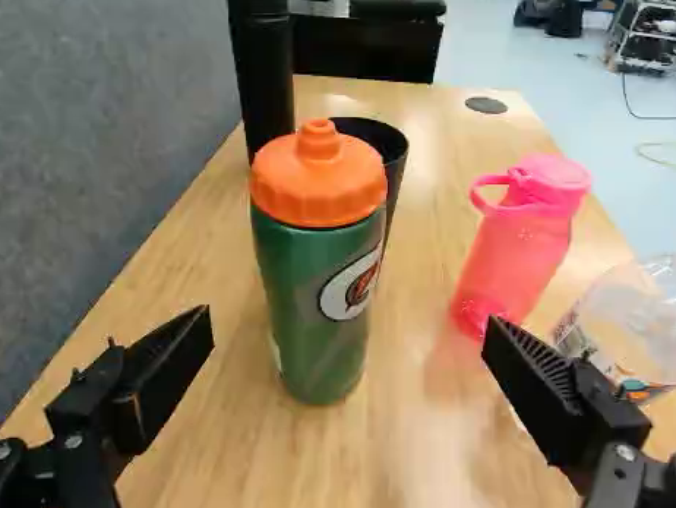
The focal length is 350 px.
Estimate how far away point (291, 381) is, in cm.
26.6
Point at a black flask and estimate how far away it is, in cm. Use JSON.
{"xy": [261, 54], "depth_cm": 41.9}
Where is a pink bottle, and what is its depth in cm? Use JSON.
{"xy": [518, 242], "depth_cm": 26.1}
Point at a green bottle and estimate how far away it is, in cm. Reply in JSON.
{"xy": [321, 302], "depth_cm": 19.4}
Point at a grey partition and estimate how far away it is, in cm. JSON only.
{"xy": [41, 142], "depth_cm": 30.1}
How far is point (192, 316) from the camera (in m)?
0.165
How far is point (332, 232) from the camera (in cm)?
16.6
